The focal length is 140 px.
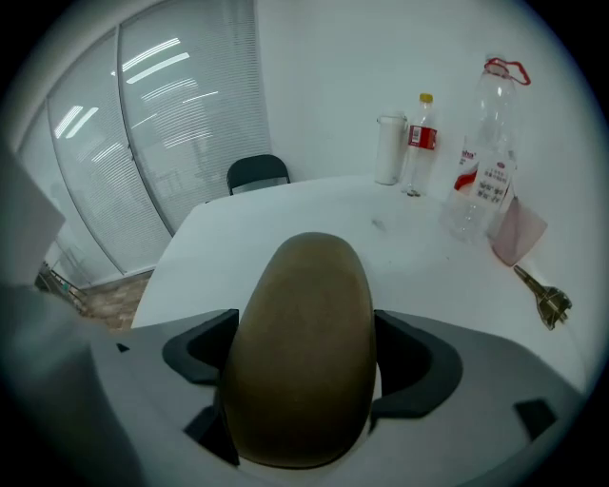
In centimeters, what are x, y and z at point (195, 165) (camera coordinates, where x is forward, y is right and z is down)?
(85.7, -81.6, -56.6)

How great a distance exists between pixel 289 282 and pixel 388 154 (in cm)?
42.4

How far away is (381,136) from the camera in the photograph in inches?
12.29

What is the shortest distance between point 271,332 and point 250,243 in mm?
169

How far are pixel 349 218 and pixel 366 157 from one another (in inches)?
13.53

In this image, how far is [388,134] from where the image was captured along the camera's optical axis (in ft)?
0.957

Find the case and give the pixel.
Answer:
(304,276)

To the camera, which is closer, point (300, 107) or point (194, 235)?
point (194, 235)

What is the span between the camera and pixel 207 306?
5.38 inches

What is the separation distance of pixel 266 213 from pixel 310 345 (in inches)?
9.96

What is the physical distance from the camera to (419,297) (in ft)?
0.407

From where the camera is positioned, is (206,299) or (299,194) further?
(299,194)

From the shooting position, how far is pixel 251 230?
238 millimetres

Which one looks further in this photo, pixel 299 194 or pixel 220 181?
pixel 220 181

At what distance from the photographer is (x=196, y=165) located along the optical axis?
33.75 inches

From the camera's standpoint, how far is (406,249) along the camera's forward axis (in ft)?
0.578

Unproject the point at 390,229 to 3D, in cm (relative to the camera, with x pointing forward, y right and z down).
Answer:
(21.1, 14.0, -1.8)

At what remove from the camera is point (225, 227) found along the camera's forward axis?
0.253 metres
